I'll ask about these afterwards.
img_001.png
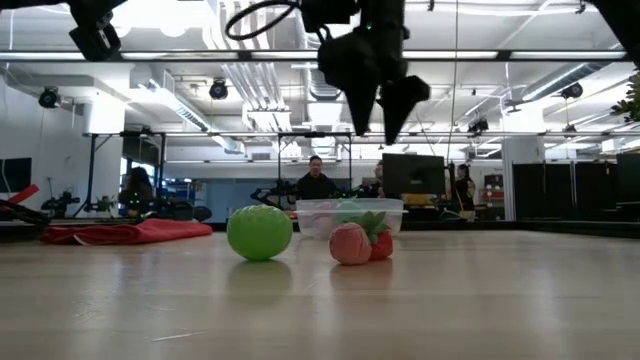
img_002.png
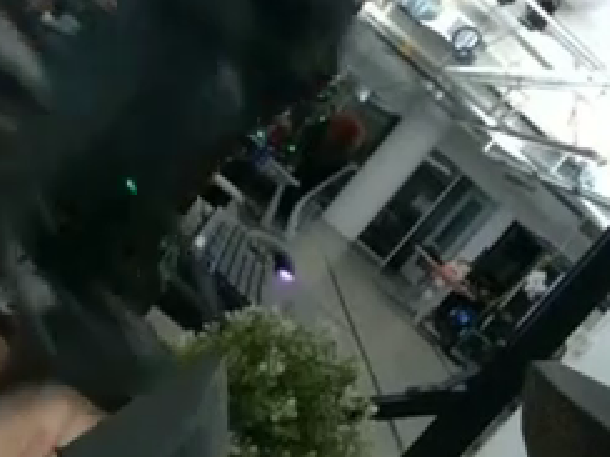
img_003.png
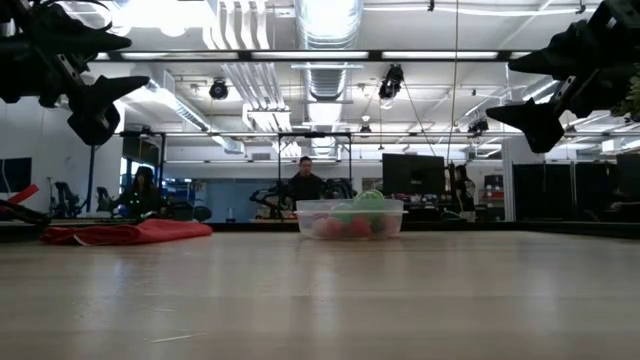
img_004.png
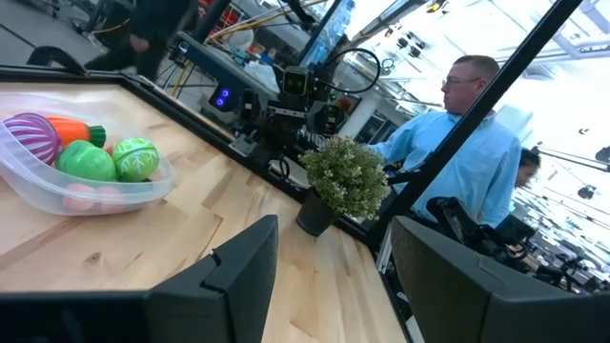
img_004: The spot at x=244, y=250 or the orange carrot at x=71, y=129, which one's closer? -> the spot at x=244, y=250
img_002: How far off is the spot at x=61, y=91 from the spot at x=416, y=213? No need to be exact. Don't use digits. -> five hundred eleven centimetres
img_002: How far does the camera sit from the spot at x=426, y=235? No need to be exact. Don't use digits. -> five hundred thirty-four centimetres
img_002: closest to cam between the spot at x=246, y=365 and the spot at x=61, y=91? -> the spot at x=61, y=91
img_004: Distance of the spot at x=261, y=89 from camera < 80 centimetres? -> no
